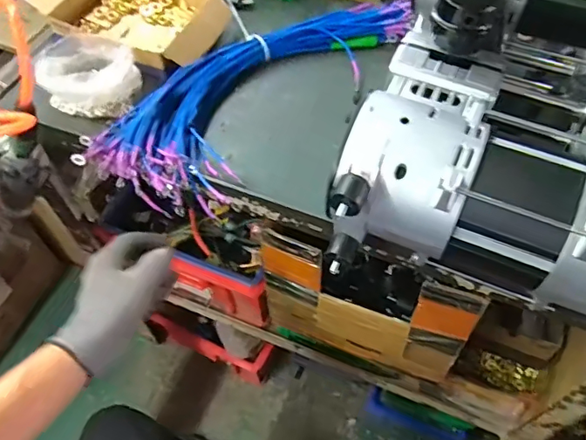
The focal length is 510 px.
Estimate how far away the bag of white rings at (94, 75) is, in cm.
61.2
